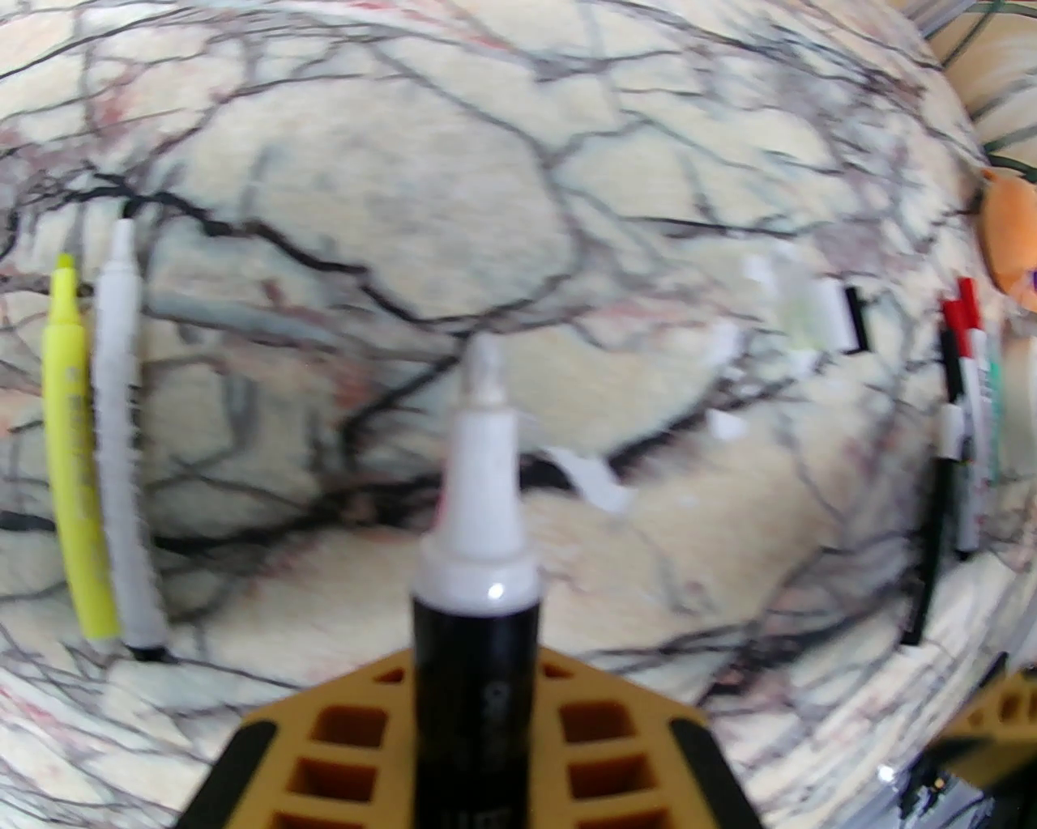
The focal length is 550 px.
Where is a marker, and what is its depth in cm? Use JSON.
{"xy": [476, 583], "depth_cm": 5.0}
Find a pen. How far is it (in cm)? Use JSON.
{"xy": [66, 384], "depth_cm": 12.1}
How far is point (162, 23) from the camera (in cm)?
15.0
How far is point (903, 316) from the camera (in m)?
0.216
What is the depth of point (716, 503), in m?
0.174
